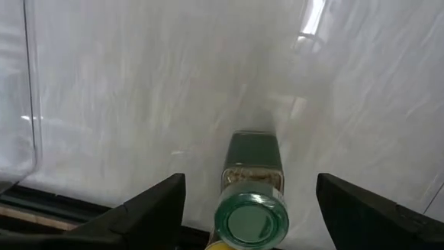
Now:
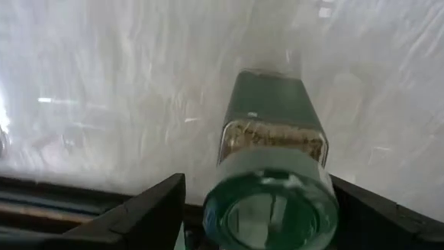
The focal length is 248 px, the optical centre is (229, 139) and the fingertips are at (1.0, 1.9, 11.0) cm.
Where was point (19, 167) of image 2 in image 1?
[44, 180]
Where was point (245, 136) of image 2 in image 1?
[235, 176]
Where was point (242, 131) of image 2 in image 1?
[233, 174]
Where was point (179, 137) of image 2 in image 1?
[181, 170]
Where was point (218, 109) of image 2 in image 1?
[213, 153]
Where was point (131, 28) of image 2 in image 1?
[160, 92]
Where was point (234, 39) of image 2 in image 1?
[231, 109]
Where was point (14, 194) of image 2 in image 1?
[31, 202]
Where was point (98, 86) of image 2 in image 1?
[127, 128]
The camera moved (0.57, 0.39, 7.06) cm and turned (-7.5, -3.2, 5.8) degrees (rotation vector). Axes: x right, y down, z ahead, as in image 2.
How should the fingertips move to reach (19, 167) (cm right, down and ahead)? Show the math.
Same point in image 1: (44, 180)
Lens distortion: small
Corrected for the turn = (44, 180) rotated by (7.5, 3.2, -5.8) degrees = (71, 163)
Shift in x = 71 - 19 = 52 px
Pixels from centre = 71 - 229 = -158 px
Depth = (focal length * move right - pixels from centre * move ahead) / shift = (248 * 0.57 - (-158) * 7.06) / 52 = (141.36 - (-1115.48)) / 52 = 1256.84 / 52 = 24.2 cm
Right of the camera ~ -20.8 cm
Down from the camera ~ 2.7 cm
Offset = (right, down, depth) - fingertips = (-20.8, 2.7, 24.2) - (1.0, 1.9, 11.0) = (-21.8, 0.8, 13.2) cm
Would the fingertips close on that exact spot? no
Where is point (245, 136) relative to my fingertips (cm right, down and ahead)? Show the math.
Same point in image 1: (235, 176)
Lens distortion: small
Corrected for the turn = (235, 176) rotated by (7.5, 3.2, -5.8) degrees = (251, 142)
Shift in x = 251 - 245 = 6 px, too small to triangulate
Estimated depth ~ 9.8 cm
Right of the camera = (x - centre x) * depth / focal length = (245 - 229) * 9.8 / 248 = 0.6 cm
Down from the camera = (y - centre y) * depth / focal length = (136 - 139) * 9.8 / 248 = -0.1 cm
Offset = (right, down, depth) - fingertips = (0.6, -0.1, 9.8) - (1.0, 1.9, 11.0) = (-0.4, -2.0, -1.2) cm
Would the fingertips close on that exact spot? no
